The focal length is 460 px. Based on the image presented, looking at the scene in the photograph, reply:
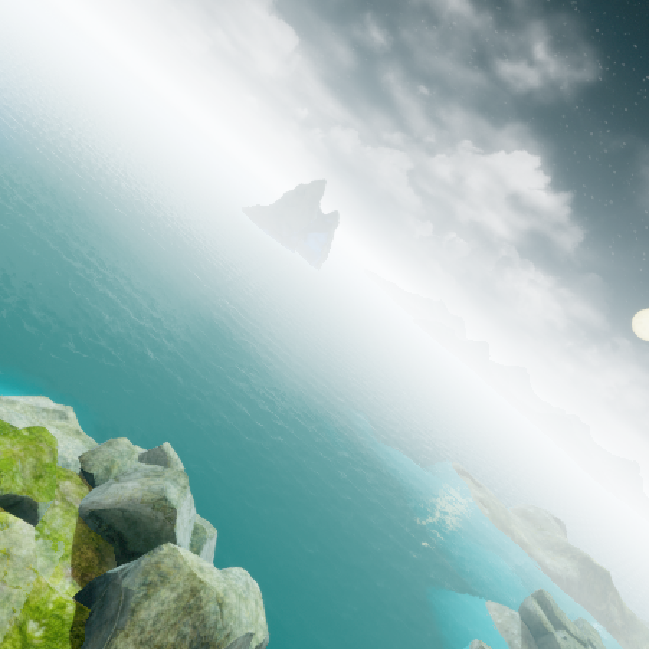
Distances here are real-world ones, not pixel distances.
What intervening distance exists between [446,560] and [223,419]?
38.4m

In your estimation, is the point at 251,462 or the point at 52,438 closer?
the point at 52,438

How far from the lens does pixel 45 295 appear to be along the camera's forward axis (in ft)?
161

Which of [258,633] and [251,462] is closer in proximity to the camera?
[258,633]

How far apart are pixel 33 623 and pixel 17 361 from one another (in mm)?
29095

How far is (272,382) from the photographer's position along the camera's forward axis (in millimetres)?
78506

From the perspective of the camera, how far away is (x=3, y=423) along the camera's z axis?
16.8 metres

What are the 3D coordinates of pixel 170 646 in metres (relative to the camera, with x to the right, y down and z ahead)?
(-4.09, 8.36, 12.97)

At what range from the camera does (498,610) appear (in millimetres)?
53702

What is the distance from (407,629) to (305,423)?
1132 inches

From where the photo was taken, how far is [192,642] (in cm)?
1317

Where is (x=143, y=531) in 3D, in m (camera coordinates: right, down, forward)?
(-6.74, 7.53, 17.65)

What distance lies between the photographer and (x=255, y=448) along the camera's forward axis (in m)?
54.8

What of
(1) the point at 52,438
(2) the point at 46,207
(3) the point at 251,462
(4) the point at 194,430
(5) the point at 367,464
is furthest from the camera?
(5) the point at 367,464

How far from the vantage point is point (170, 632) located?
518 inches

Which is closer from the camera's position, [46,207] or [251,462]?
[251,462]

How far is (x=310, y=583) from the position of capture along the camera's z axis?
5671 centimetres

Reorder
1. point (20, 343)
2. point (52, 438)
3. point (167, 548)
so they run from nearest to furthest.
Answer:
point (167, 548), point (52, 438), point (20, 343)

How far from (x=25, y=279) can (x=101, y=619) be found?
46.1 meters

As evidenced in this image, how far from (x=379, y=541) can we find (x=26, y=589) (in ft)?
182

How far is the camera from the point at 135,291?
7496 cm

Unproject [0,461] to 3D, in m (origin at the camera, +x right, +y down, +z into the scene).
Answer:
(-10.41, 4.33, 14.84)

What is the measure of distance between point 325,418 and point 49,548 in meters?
64.1
